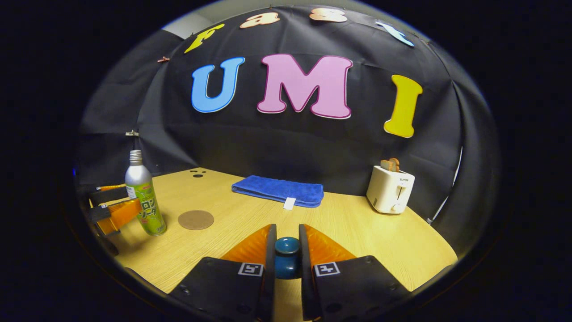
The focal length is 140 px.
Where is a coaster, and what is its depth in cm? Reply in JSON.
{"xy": [195, 219], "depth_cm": 29.0}
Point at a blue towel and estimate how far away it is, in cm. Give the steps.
Location: (273, 189)
Edge pixels: (232, 185), (323, 197)
Apparent size = sqrt((323 - 232)**2 + (197 - 185)**2) = 92 px
Real size ~ 37.4 cm
Distance from the camera = focal length * real size / apparent size = 140 * 37.4 / 92 = 56.9 cm
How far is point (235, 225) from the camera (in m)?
0.32
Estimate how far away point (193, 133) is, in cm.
69.2
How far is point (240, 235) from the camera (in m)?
0.28
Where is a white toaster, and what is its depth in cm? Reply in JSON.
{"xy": [390, 187], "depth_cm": 38.8}
